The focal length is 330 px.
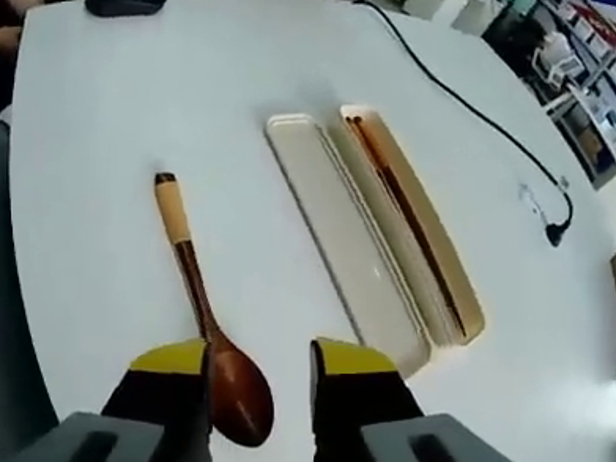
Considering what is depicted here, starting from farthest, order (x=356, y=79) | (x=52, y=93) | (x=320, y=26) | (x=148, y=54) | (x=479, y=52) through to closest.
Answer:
(x=479, y=52) → (x=320, y=26) → (x=356, y=79) → (x=148, y=54) → (x=52, y=93)

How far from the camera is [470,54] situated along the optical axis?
696 mm

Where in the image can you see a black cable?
(484, 120)

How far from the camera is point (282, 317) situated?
0.707ft

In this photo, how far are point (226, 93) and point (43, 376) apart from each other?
0.913 feet

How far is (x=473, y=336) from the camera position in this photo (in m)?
0.25

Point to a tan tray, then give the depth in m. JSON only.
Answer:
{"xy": [410, 223], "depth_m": 0.288}

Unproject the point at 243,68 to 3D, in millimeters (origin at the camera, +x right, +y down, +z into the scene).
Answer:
(-64, -170, 316)

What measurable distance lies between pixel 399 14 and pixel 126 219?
70.9 cm

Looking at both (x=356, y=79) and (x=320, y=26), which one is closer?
(x=356, y=79)

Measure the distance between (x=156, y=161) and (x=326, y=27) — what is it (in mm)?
360

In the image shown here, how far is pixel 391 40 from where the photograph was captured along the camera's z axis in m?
0.51

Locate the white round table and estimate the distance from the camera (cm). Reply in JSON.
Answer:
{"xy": [145, 111], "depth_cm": 24.4}

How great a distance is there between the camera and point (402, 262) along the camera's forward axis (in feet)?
0.89

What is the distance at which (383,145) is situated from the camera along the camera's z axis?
310 millimetres

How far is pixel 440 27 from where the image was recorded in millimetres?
707

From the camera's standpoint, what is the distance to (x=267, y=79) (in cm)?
32.1

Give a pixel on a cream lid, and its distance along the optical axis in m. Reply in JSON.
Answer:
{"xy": [342, 238], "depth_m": 0.262}

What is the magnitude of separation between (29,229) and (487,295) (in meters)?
0.40

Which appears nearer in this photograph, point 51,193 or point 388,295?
point 51,193

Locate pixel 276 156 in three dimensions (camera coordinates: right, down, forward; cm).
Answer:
(-2.6, -6.3, 27.7)

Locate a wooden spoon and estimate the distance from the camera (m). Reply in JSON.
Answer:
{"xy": [207, 316], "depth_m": 0.191}
